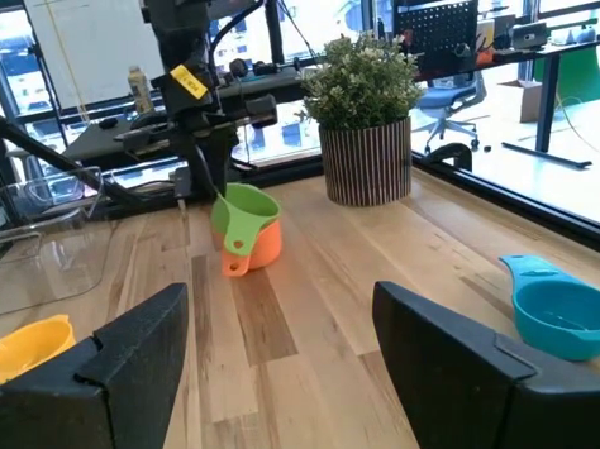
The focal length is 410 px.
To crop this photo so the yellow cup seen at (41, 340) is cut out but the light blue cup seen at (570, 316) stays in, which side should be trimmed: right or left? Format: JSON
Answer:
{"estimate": "left"}
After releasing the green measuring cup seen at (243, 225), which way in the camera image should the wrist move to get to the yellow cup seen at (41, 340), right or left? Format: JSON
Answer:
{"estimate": "left"}
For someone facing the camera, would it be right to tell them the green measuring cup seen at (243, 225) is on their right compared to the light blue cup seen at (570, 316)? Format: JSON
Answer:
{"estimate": "yes"}
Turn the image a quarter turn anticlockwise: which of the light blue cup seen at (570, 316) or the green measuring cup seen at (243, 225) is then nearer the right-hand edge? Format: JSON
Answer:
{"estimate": "the light blue cup"}
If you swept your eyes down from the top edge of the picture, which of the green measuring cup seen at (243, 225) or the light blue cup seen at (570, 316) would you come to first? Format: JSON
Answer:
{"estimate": "the green measuring cup"}
